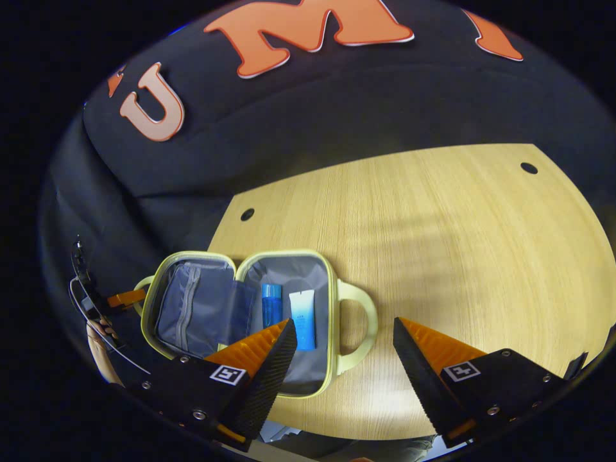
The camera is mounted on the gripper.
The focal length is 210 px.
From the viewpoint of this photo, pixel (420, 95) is 30.1 cm away.
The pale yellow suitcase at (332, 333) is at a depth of 24.4 cm.
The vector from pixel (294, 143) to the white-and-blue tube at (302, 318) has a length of 45.2 cm.
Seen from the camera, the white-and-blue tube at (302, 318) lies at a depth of 31.4 cm.
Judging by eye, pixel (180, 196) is 67.9 cm from the camera.
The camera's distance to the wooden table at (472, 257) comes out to 27.0 cm.
